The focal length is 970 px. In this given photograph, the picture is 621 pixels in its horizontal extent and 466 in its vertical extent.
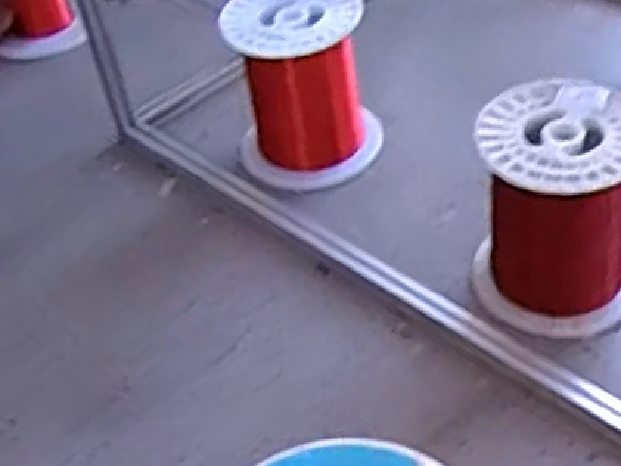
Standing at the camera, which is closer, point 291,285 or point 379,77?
point 291,285

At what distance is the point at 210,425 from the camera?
110.7cm

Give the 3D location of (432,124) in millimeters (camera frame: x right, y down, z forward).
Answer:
(183, -161, 1436)

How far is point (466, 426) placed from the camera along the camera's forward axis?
103.9 centimetres

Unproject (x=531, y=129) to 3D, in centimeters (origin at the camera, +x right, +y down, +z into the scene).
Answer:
(25.0, -11.7, 108.1)

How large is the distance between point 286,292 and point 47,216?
0.428 m

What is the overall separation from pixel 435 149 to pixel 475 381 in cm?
43.1

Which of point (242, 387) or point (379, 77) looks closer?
point (242, 387)

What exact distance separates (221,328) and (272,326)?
63mm

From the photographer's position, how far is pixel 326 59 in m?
1.330

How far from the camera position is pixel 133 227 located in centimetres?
140.9

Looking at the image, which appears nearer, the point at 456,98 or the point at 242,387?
the point at 242,387

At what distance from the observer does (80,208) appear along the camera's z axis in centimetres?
146.6

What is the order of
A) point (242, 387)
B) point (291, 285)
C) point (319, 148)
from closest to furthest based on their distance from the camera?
point (242, 387) → point (291, 285) → point (319, 148)

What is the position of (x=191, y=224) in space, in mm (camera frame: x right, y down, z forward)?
(-167, -12, 1391)

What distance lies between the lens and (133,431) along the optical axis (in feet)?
3.661

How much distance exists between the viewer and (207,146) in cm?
154.8

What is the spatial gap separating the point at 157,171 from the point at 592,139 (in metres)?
0.651

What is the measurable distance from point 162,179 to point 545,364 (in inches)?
24.49

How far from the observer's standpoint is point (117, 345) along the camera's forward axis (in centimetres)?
121.9

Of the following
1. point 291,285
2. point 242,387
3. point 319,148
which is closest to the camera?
point 242,387

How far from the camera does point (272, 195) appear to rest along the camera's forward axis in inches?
55.80

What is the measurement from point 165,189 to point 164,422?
0.417 metres
